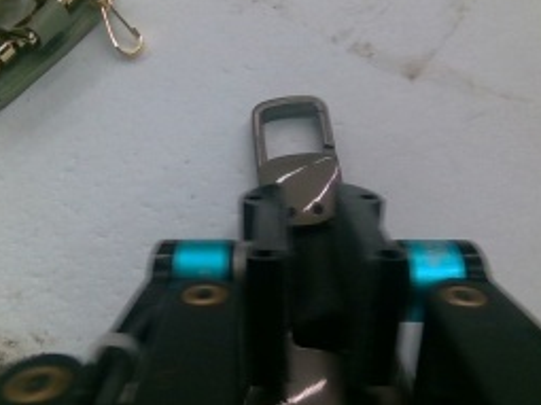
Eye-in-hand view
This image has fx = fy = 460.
Let me know the depth of point x=365, y=185. Reply in plain English.
=> That's 0.123 m.
Let me know the depth of point x=531, y=54. Reply in plain English.
=> That's 0.147 m.
Let me know the depth of the dark metal key clasp seen at x=302, y=177. Reply in plain English.
=> That's 0.105 m.
Let me know the depth of point x=37, y=270. Reply in plain English.
=> That's 0.112 m.
